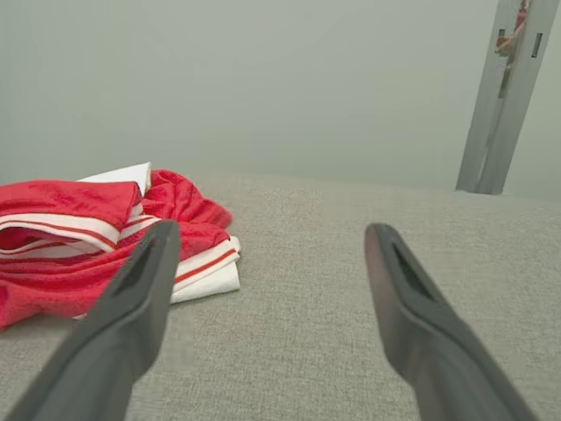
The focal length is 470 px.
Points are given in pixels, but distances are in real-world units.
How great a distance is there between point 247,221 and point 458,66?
48.0 centimetres

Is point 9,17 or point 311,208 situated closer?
point 311,208

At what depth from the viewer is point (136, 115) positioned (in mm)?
807

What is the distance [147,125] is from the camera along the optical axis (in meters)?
0.81

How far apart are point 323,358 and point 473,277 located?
0.14m

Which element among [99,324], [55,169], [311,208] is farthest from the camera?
[55,169]

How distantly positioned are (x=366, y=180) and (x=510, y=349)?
54.3 cm

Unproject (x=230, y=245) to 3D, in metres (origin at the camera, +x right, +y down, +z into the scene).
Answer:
(-0.036, 0.025, 0.327)

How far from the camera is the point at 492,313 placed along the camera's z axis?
1.016ft

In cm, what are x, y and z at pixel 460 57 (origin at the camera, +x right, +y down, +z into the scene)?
(26.8, -22.9, 70.3)

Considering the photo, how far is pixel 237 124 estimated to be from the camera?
31.16 inches

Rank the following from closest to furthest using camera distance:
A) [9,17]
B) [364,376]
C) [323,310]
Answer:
1. [364,376]
2. [323,310]
3. [9,17]

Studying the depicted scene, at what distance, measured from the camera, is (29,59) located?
2.559 feet

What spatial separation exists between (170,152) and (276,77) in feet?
0.78

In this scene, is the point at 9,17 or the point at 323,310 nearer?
the point at 323,310

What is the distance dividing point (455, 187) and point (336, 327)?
577mm

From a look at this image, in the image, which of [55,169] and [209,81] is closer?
[209,81]

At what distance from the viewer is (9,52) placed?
77.8 cm

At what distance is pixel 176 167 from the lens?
838mm

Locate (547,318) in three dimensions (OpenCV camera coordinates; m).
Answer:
(0.173, 0.070, 0.307)

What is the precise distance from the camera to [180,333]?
28.5cm

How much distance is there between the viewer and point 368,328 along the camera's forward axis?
0.29 metres

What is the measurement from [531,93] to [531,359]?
1.842 ft
